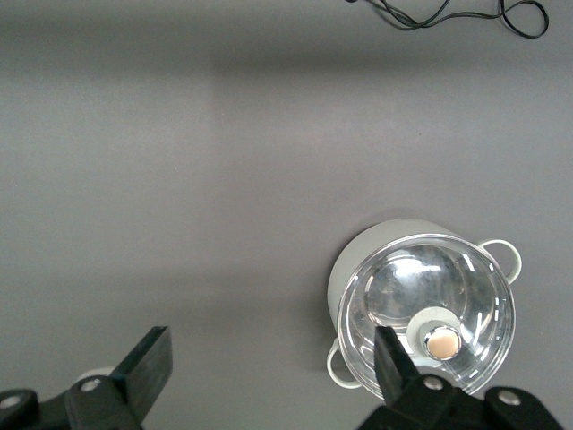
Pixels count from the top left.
* **the spot at pixel (175,285) depth value:** 596 mm
* **the spot at pixel (59,141) / the spot at pixel (525,168) distance:** 769 mm
* **the spot at pixel (346,269) z-depth:** 507 mm
* **line length the spot at pixel (346,269) to the spot at pixel (437,105):** 303 mm
* **distance camera to the spot at pixel (525,168):** 564 mm
* **the spot at pixel (59,141) depth value:** 566 mm
* **sensor-to-spot at pixel (43,132) distance:** 564 mm
